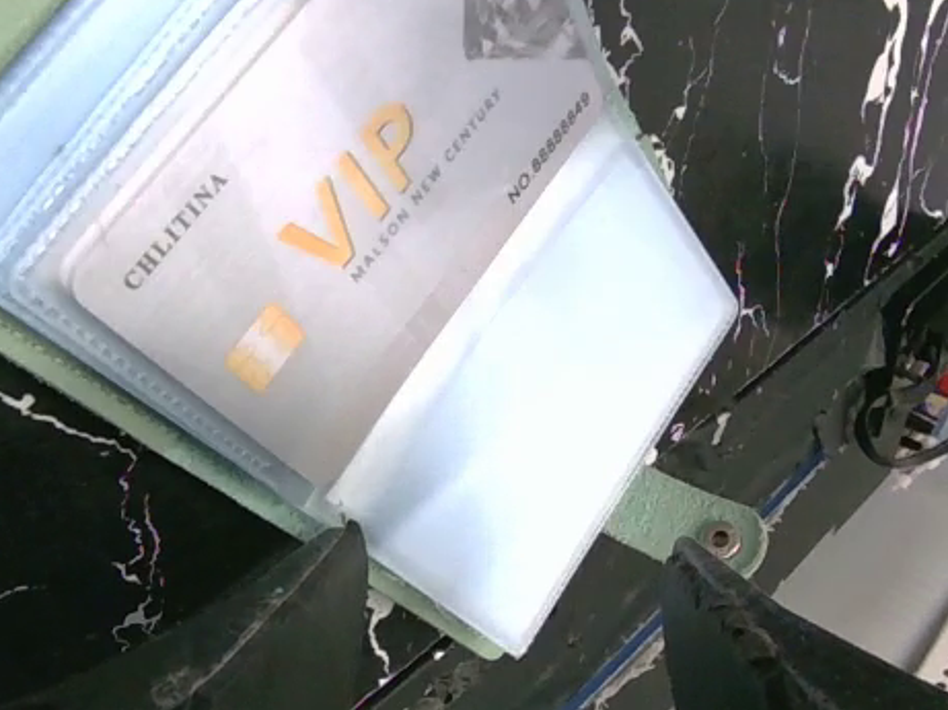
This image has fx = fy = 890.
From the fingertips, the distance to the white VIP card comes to 0.059 m.
